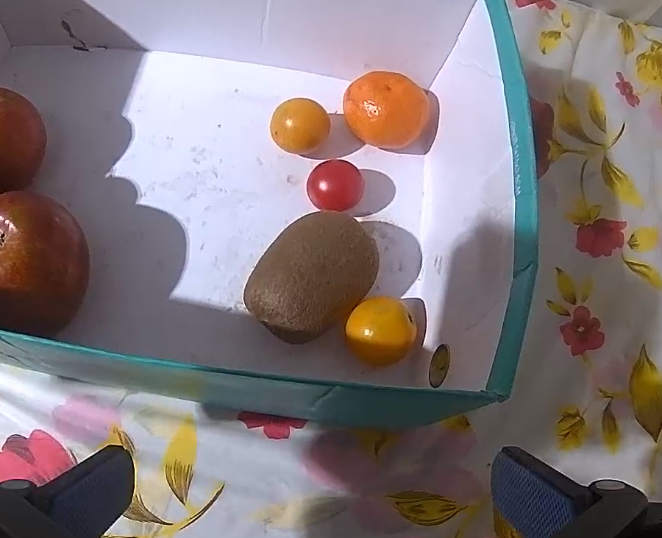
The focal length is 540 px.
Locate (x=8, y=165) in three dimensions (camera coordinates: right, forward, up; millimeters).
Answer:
(-159, 237, 55)

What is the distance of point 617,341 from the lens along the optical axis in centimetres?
29.6

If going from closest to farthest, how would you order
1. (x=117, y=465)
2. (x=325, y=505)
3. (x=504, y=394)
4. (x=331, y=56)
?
(x=117, y=465), (x=504, y=394), (x=325, y=505), (x=331, y=56)

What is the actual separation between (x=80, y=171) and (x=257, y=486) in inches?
7.58

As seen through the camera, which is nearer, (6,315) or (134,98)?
(6,315)

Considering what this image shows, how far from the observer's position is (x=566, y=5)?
0.40 metres

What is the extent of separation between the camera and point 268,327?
249 millimetres

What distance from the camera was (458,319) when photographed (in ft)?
0.75

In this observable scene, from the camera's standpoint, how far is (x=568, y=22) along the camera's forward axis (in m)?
0.39

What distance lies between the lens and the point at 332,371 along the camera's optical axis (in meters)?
0.26

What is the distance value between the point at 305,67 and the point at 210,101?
0.06 metres

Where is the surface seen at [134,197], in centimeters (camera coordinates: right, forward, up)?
(-10.4, 27.9, 3.9)

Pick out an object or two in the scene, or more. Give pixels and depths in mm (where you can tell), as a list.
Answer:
- teal box (171,372)
- red tomato (335,185): 277 mm
- small round sticker (442,364): 230 mm
- kiwi (310,274): 244 mm
- mandarin (386,109): 286 mm

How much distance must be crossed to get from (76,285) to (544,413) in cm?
24.5

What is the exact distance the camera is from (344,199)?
0.914 feet

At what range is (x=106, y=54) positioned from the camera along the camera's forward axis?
0.31m

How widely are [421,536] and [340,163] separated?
19.1cm

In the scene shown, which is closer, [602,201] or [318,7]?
[318,7]
